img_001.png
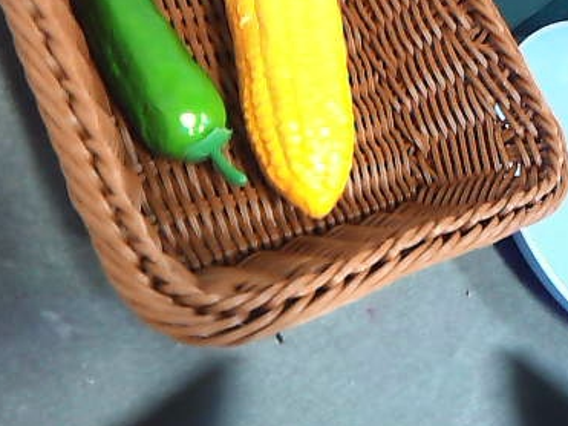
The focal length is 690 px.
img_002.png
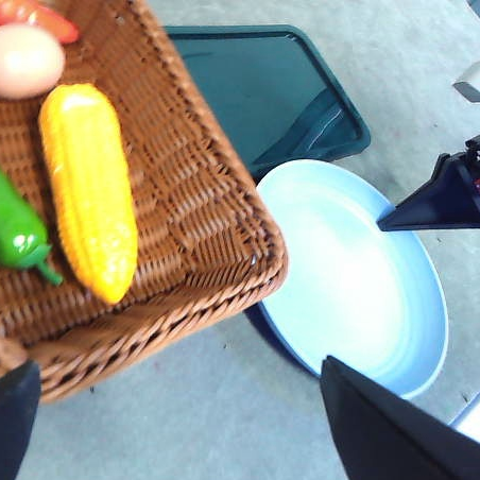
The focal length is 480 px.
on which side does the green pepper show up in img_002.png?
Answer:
left
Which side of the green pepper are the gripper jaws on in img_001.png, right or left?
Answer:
right
